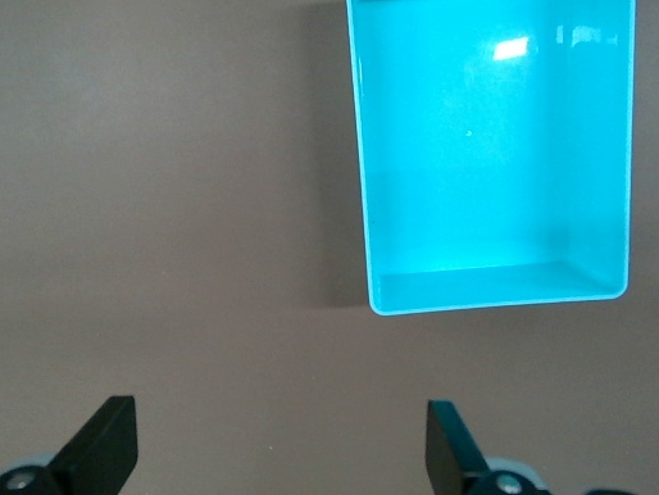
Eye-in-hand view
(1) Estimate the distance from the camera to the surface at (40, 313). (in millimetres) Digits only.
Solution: 591
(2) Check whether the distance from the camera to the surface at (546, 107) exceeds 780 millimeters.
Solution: No
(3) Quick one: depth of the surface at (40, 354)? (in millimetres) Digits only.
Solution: 603
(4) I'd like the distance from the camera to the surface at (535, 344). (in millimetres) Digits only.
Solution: 587
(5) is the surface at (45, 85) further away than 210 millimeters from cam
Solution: Yes
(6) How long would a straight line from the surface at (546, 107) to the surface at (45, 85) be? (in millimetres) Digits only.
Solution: 545
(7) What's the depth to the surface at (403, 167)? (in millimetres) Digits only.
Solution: 543
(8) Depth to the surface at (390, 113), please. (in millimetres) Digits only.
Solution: 530
